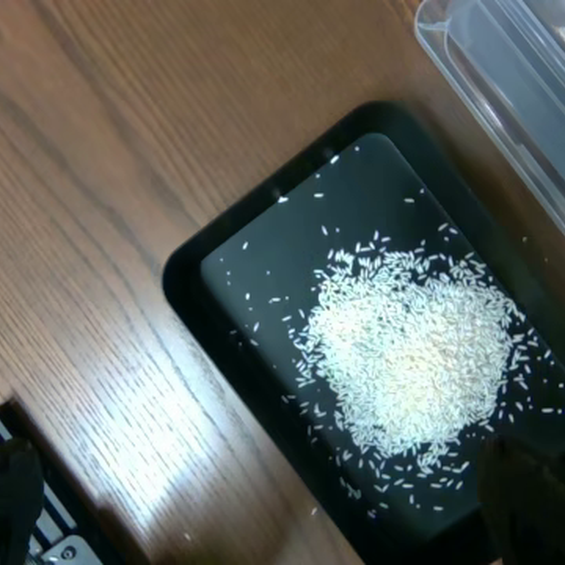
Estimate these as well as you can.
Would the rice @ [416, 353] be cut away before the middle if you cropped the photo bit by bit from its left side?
no
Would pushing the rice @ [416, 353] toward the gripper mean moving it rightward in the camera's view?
no
